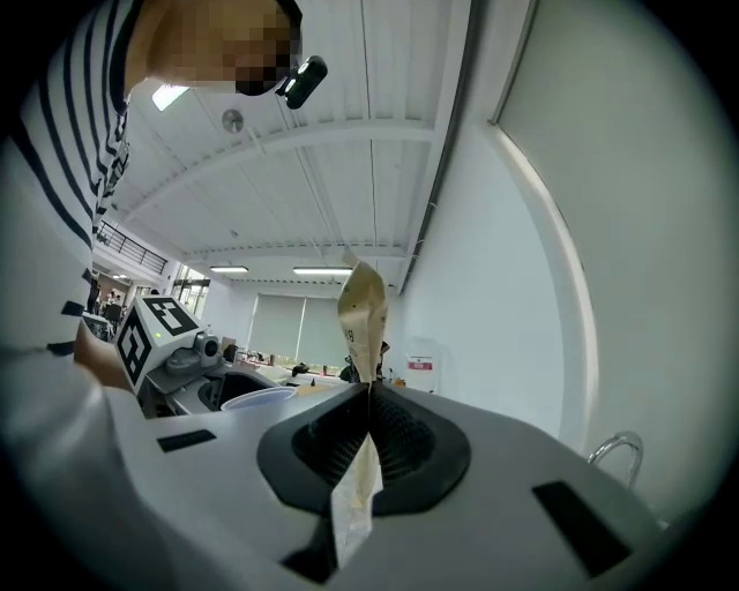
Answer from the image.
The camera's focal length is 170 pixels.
**Question:** Say how far the paper packet @ (361, 306) is from the surface at (408, 293).
**Answer:** Around 3.17m.

**Question:** From this vantage point, how far off is the surface at (415, 227)?
**Answer:** Maybe 1.90m.

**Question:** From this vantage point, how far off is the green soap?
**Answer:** This photo doesn't show any green soap.

**Question:** Could you estimate how far the surface at (460, 222) is from the camera?
**Answer:** About 1.06m.

